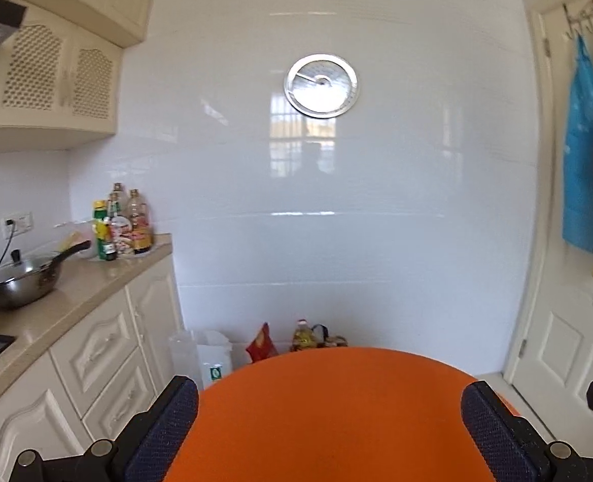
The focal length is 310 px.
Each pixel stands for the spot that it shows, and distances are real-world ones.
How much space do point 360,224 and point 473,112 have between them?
781mm

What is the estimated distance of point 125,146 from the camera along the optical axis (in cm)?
139.1

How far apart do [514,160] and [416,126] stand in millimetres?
544

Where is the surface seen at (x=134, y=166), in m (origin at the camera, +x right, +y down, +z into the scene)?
(-0.809, -0.390, 1.411)

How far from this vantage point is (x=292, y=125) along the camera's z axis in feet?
4.37

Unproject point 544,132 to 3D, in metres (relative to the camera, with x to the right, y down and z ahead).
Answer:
(1.235, -0.606, 1.185)

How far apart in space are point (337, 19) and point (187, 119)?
83.3 cm

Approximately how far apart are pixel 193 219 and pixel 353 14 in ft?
4.05

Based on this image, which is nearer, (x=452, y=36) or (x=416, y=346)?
(x=452, y=36)

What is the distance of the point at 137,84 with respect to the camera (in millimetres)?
1321

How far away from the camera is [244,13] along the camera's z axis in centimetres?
122.8

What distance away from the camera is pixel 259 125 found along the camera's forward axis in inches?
52.78

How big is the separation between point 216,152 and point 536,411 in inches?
80.87

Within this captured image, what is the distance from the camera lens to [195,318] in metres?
1.57

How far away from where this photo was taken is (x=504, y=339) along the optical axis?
4.802 ft

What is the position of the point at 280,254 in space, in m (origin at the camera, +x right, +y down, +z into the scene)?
(-0.072, 0.061, 1.459)

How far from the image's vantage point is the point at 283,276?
58.27 inches

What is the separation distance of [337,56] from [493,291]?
4.588ft

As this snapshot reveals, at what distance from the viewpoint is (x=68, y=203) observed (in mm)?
1379
